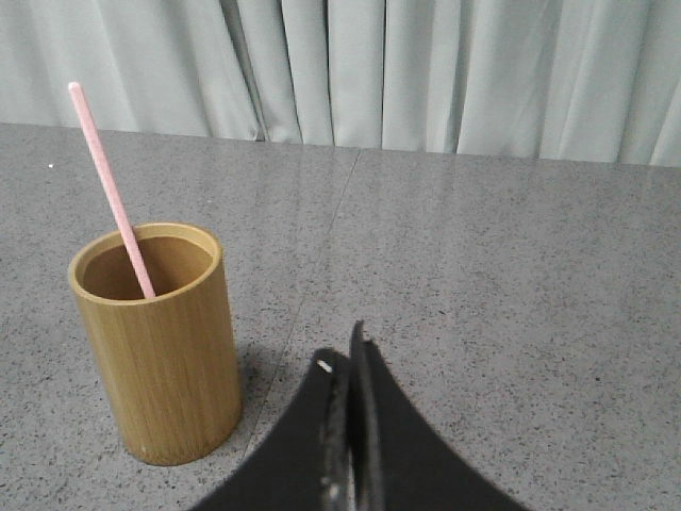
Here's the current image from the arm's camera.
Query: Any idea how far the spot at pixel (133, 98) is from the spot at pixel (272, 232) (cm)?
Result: 39.3
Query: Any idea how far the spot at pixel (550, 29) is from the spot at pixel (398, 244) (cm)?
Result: 35.3
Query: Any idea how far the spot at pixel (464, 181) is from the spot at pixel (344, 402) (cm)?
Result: 61.8
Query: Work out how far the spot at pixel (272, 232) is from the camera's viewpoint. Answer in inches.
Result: 22.5
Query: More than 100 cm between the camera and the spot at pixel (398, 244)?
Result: no
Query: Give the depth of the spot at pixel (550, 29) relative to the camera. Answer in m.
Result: 0.660
